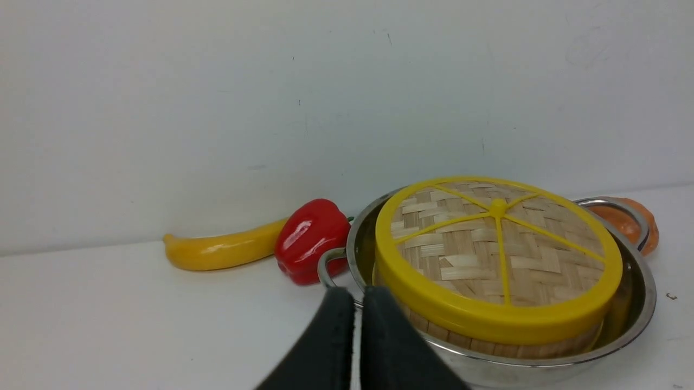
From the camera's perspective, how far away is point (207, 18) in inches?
18.18

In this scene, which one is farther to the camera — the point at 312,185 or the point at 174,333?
the point at 312,185

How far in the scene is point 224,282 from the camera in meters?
0.517

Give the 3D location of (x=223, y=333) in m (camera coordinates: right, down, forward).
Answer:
(-0.118, 0.123, 0.457)

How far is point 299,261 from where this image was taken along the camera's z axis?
493 millimetres

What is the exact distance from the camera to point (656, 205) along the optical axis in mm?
676

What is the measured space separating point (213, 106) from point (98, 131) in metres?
0.117

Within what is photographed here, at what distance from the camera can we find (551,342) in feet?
1.227

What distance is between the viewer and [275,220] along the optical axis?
60.3cm

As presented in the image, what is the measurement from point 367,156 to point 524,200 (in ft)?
0.608

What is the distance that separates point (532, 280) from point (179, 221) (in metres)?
0.391

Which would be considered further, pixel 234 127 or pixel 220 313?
pixel 234 127

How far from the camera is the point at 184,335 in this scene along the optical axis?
454mm

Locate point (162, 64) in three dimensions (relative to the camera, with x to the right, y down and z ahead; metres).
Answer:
(-0.181, -0.133, 0.475)

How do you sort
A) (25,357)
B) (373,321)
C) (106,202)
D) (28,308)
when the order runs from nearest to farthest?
(373,321) → (25,357) → (28,308) → (106,202)

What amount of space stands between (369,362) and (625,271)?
0.444m

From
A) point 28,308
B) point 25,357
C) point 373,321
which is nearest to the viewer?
point 373,321

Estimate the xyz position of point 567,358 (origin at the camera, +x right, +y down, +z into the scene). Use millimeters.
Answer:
(160, 116, 361)

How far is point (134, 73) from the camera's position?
0.475m

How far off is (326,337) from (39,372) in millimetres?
433

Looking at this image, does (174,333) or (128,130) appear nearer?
(174,333)

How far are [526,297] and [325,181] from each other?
0.280m

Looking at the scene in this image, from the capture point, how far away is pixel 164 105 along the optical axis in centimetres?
49.7
